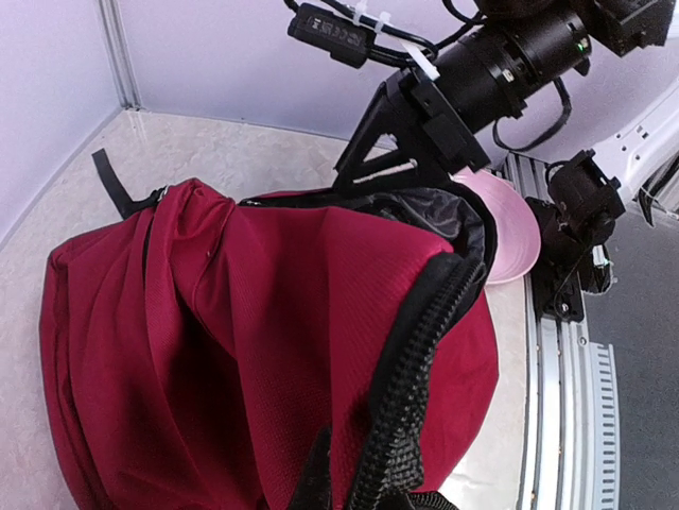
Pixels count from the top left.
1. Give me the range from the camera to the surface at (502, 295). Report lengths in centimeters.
~41.2 centimeters
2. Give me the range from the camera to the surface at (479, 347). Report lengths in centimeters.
~32.6 centimeters
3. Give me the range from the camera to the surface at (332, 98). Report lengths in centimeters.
~58.4 centimeters
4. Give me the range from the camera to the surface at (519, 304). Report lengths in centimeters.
~40.5 centimeters
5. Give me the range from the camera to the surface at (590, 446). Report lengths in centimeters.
~30.0 centimeters
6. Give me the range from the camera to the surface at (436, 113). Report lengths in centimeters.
~19.5 centimeters
